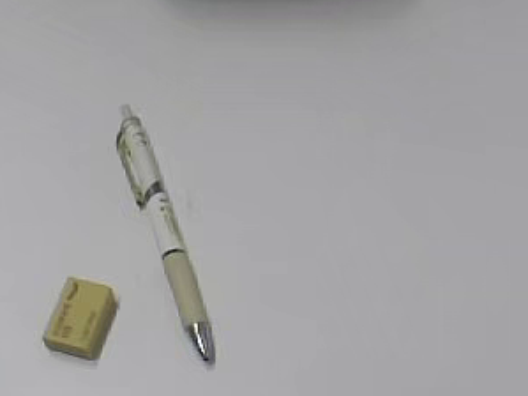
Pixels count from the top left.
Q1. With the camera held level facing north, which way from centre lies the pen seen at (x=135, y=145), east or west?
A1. west

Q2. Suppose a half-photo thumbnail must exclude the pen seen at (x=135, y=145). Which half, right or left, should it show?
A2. right

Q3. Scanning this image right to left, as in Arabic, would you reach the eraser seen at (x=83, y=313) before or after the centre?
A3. after

